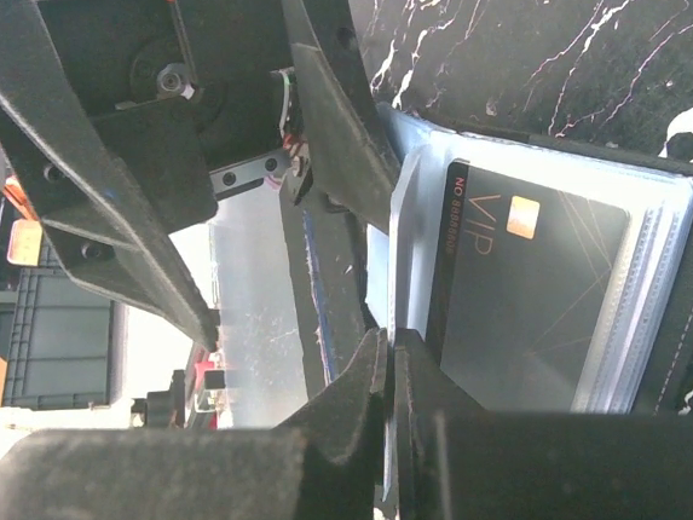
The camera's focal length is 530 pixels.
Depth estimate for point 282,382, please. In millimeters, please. 519mm
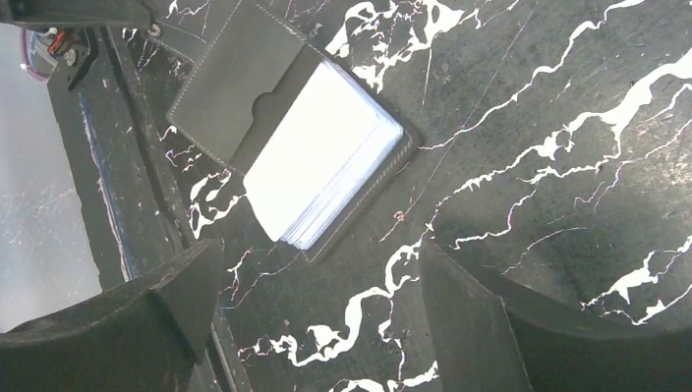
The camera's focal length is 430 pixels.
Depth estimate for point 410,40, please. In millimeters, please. 239mm
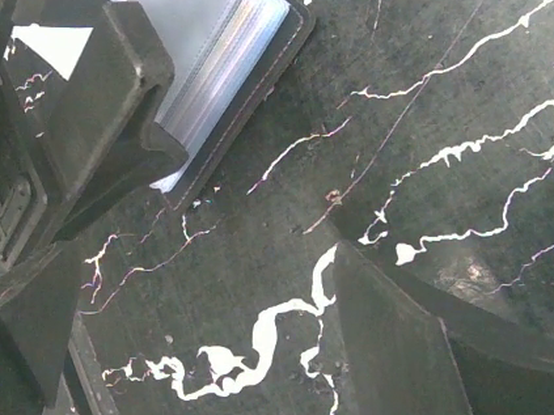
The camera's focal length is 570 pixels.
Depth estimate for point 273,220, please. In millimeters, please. 229mm
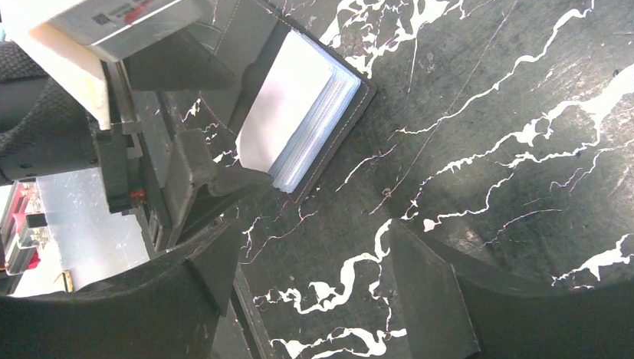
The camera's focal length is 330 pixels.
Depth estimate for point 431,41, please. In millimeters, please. 188mm
